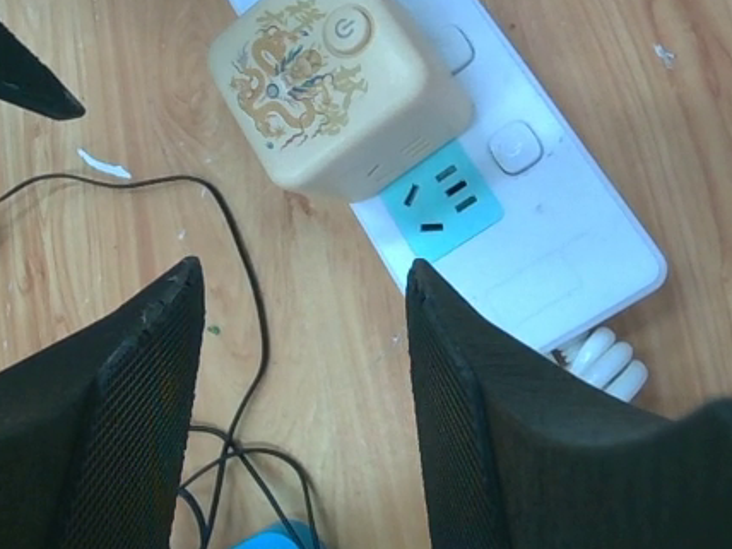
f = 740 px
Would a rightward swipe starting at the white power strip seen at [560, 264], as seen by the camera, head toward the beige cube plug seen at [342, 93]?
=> No
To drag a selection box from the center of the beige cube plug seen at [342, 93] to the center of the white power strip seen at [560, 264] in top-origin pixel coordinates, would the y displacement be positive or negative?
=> Positive
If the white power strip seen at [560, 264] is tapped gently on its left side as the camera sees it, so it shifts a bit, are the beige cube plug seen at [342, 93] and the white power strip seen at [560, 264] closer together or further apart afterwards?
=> Further apart
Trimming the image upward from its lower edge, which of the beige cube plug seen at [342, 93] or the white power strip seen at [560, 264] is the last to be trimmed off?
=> The beige cube plug
